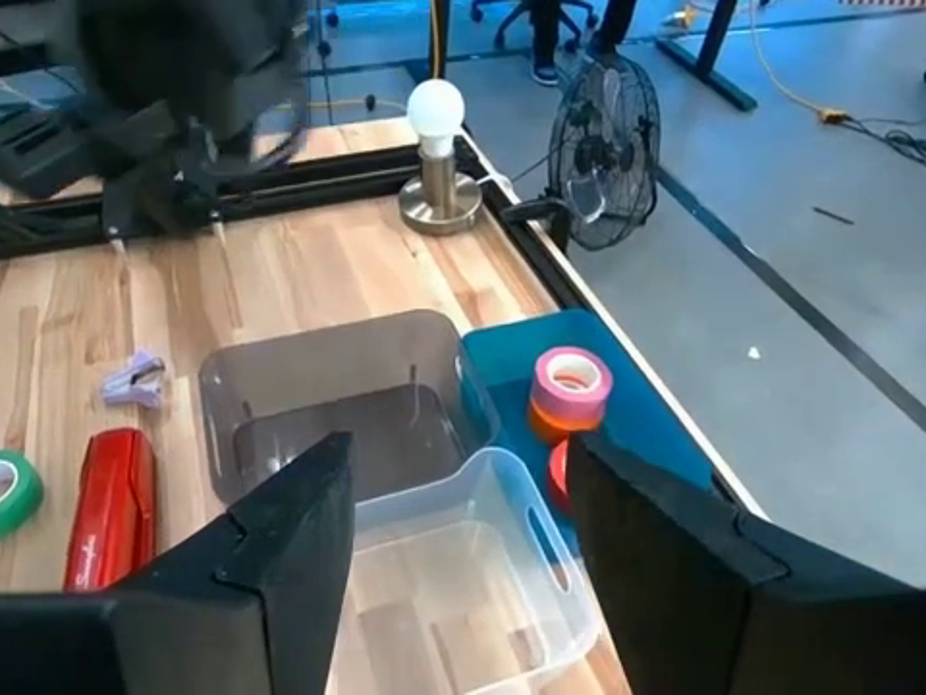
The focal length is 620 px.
end effector to the teal bin at pixel <506, 365> axial:
40.8 centimetres
left/right shift for the teal bin at pixel <506, 365>:
right: 7.2 centimetres
